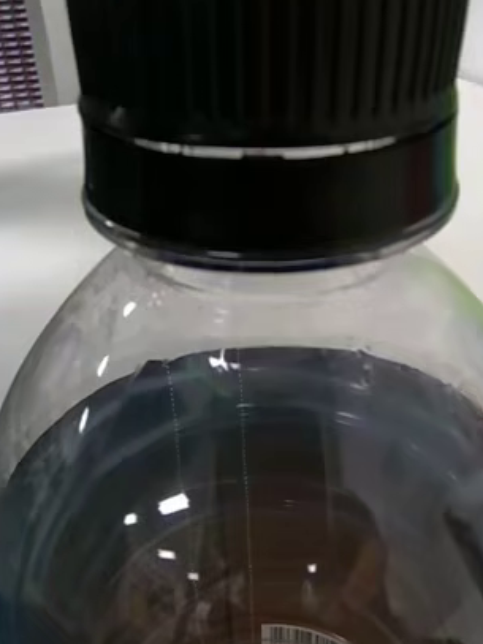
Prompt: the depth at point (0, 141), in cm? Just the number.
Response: 62.1

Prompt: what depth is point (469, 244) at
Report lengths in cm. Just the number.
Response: 39.8

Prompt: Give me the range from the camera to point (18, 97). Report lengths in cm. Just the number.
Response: 297.6

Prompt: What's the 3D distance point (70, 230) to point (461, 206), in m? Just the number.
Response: 0.279

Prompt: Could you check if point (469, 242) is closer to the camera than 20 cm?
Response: no

